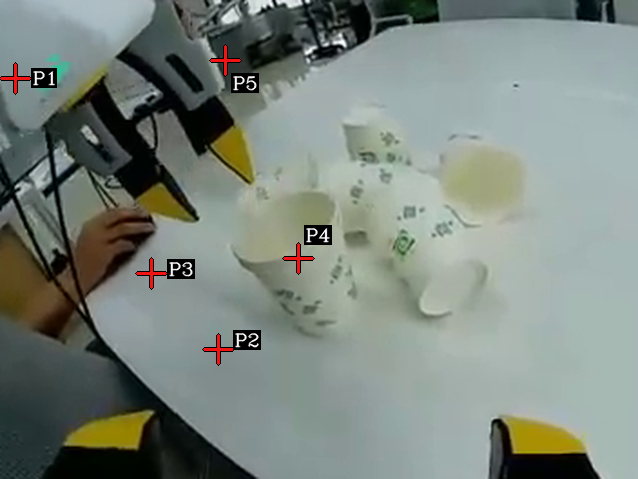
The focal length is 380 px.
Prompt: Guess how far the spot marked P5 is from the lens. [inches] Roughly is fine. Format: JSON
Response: {"estimate_in": 172}

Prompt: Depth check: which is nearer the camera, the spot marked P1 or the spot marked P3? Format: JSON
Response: {"estimate": "spot marked P1"}

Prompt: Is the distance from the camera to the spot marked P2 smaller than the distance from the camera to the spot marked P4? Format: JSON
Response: {"estimate": false}

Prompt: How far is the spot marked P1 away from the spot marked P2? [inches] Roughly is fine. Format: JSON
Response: {"estimate_in": 10}

